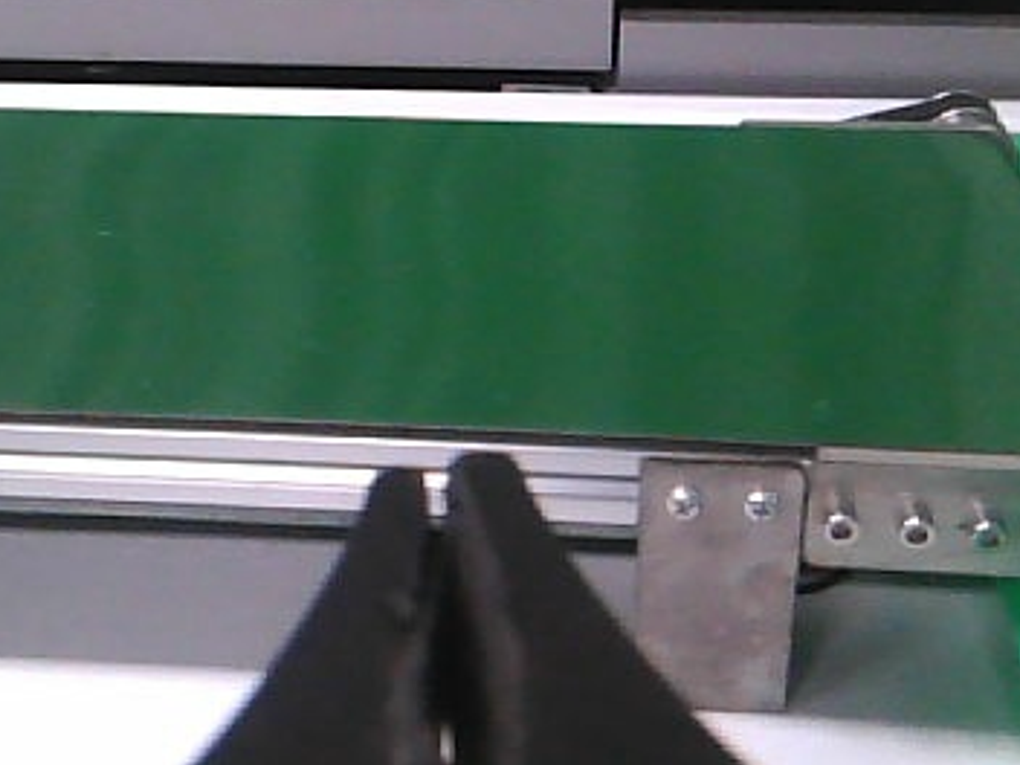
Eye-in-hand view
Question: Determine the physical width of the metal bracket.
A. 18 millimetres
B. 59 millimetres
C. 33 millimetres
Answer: C

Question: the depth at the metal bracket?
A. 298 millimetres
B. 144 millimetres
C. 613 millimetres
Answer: A

